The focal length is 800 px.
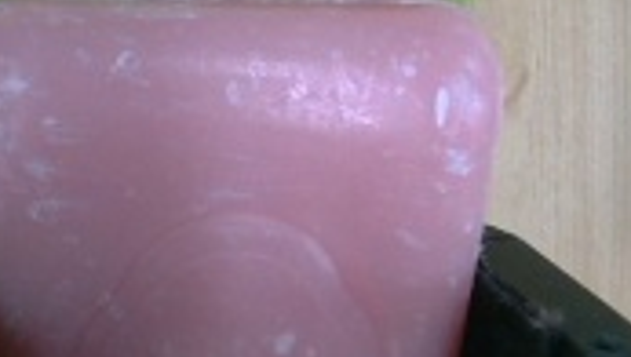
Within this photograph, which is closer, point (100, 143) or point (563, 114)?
point (100, 143)

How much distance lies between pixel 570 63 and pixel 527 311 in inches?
4.45

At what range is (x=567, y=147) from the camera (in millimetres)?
180

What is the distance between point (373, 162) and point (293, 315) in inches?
0.58

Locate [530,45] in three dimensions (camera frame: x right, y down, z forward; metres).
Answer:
(0.042, -0.026, 0.174)

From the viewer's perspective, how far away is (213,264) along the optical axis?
66 mm

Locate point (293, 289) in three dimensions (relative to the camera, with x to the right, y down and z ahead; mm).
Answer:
(-2, 10, 68)

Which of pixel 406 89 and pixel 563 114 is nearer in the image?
pixel 406 89

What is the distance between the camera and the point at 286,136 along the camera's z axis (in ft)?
0.213

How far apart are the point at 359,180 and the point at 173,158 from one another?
0.015 m

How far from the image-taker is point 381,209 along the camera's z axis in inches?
2.69

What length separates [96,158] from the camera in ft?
0.208

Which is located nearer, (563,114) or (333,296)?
(333,296)

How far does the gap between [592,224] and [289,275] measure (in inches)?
5.22

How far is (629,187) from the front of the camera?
0.613 ft

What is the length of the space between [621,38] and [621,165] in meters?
0.027

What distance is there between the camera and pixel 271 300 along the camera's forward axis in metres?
0.068

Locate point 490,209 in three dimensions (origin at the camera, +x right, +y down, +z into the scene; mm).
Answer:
(36, 7, 177)

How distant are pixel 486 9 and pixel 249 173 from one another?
0.116m

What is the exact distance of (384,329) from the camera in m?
0.071

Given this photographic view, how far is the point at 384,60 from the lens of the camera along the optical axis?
6.7 cm
